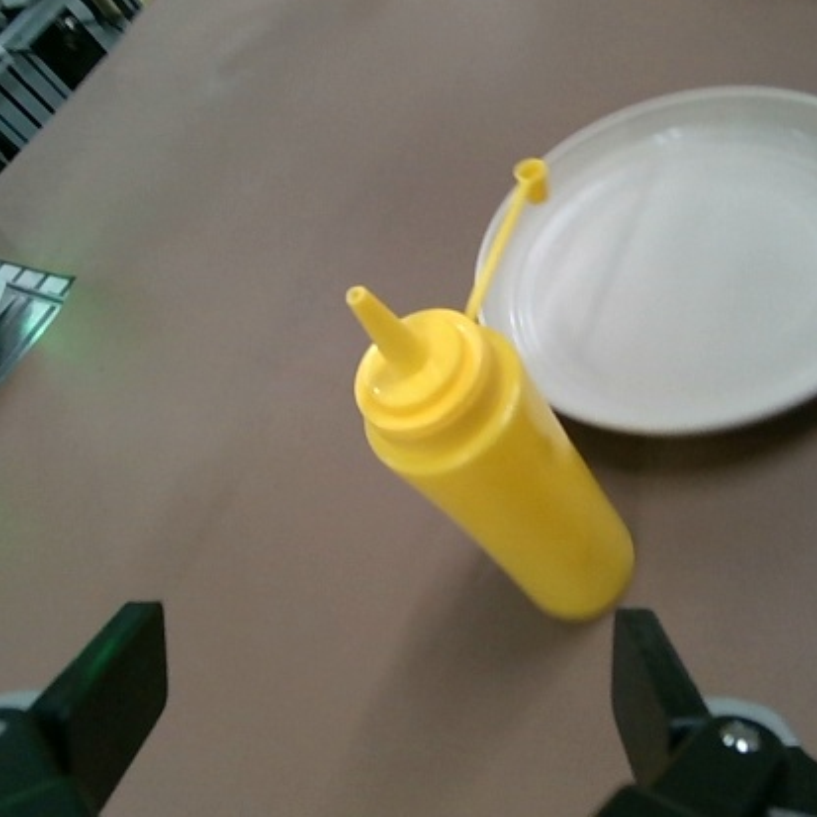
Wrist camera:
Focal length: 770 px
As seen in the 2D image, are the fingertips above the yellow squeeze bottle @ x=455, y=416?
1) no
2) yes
1)
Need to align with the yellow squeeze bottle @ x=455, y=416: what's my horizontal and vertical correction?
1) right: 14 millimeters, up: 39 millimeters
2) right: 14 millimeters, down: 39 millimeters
1)
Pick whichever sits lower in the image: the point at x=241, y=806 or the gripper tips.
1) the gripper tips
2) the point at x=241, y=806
2)
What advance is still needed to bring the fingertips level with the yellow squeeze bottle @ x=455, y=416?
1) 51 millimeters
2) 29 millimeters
2)
